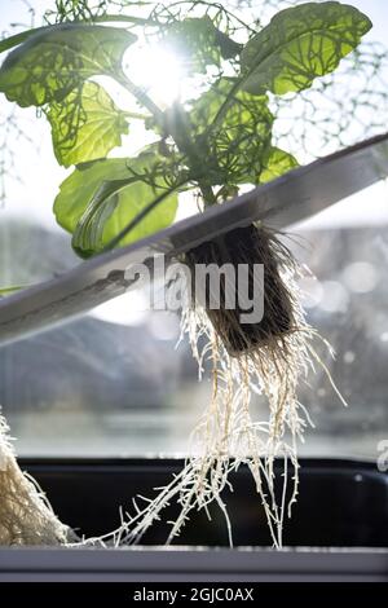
How wide do my fingers need to spread to hold the large green leaf near [113, 202]?
1: 0.04 m 2: 0.08 m 3: 0.15 m
Answer: 1
how long is the plant stem near [173, 133]
1: 0.04 m 2: 0.06 m
Answer: 2
depth of the plant stem near [173, 133]
1: 0.14 m 2: 0.89 m 3: 0.48 m 4: 0.26 m
Answer: 3
